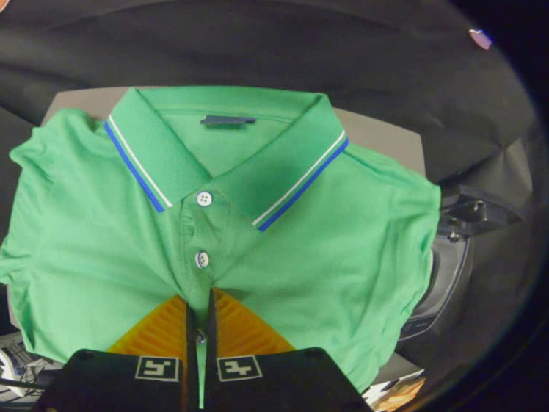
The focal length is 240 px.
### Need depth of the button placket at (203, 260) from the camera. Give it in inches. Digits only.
5.6

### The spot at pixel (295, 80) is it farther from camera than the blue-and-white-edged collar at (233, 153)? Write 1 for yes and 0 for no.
1

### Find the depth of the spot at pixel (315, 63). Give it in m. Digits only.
0.496

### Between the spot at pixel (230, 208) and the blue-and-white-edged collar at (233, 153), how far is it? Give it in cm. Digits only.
4.2

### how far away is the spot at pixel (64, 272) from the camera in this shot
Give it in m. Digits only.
0.123

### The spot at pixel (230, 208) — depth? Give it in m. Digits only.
0.148

